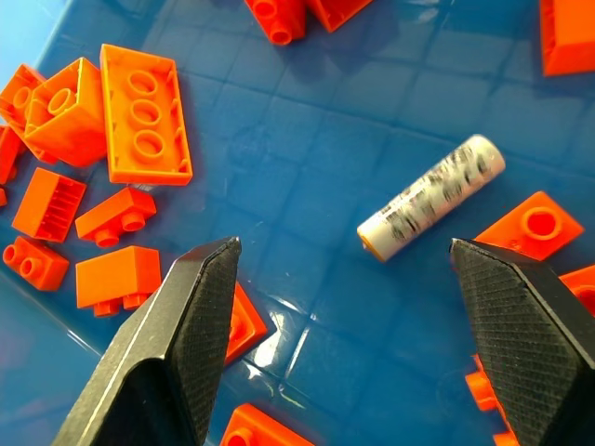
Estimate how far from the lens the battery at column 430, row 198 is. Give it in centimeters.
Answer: 11.8 cm
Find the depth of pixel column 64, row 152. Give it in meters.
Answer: 0.176 m
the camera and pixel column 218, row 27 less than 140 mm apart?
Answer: No
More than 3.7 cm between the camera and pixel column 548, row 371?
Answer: Yes
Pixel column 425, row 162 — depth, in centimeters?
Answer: 13.4 cm
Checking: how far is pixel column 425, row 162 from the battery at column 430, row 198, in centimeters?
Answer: 2.2 cm
